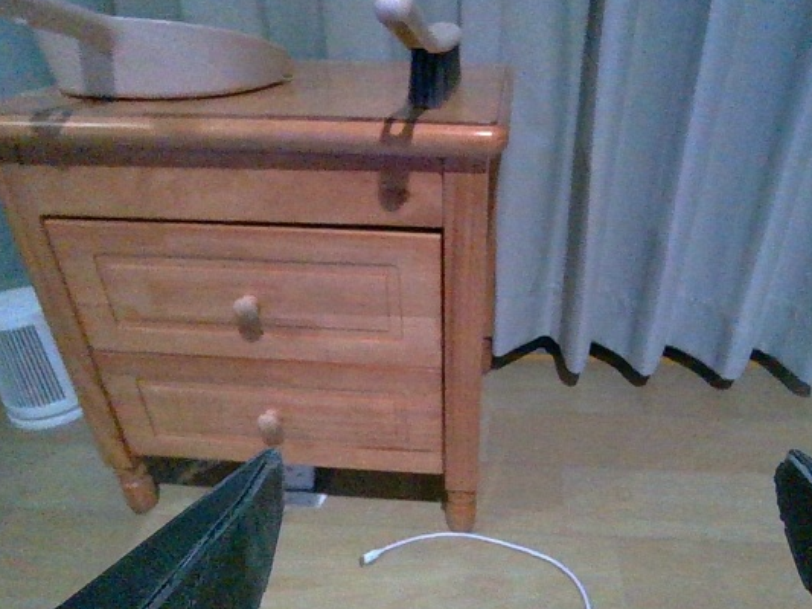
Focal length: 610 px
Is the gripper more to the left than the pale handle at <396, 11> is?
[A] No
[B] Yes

[A] No

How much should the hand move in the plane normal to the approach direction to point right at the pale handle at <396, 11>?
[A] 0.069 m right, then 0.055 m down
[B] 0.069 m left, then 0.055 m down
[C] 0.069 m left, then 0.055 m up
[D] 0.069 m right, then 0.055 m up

[C] 0.069 m left, then 0.055 m up

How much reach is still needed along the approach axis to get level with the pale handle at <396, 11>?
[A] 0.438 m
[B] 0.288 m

[A] 0.438 m

